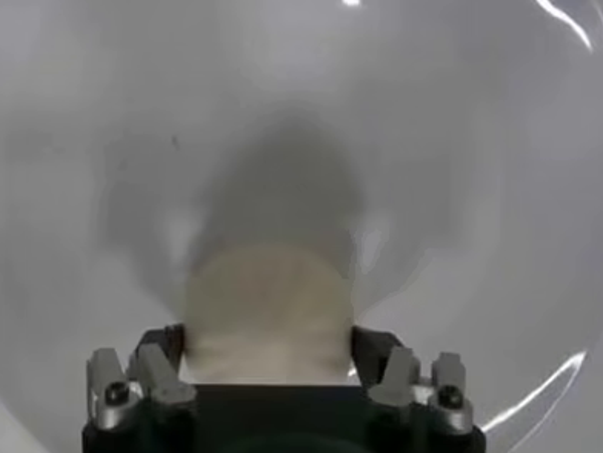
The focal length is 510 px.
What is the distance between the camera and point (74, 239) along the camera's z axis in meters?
0.229

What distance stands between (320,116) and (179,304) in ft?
0.374

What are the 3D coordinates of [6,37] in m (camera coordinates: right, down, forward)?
(-0.131, -0.084, 0.207)

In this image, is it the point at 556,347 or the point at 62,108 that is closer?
the point at 62,108

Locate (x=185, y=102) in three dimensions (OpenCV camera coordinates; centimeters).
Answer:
(-5.6, -5.9, 23.6)

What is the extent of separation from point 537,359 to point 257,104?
184 millimetres

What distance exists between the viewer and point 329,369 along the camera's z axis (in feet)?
0.789

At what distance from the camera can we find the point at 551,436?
0.273 meters

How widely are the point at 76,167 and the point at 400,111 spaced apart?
15.8cm

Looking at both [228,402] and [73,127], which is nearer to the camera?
[228,402]

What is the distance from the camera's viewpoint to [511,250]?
260 millimetres

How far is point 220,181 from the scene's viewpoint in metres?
0.241

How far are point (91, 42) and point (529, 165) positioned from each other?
0.715 ft

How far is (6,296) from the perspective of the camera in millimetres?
218

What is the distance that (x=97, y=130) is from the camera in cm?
22.8

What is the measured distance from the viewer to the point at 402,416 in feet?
0.522

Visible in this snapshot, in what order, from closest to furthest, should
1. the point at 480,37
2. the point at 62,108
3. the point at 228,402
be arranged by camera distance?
the point at 228,402
the point at 62,108
the point at 480,37

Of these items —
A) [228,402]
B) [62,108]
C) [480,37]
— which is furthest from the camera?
[480,37]

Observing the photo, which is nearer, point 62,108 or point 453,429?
point 453,429

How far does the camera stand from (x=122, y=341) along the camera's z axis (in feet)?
0.775

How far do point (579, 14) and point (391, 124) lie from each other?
9.8 cm

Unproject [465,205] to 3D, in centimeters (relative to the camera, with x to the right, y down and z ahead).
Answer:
(7.9, -1.0, 25.7)
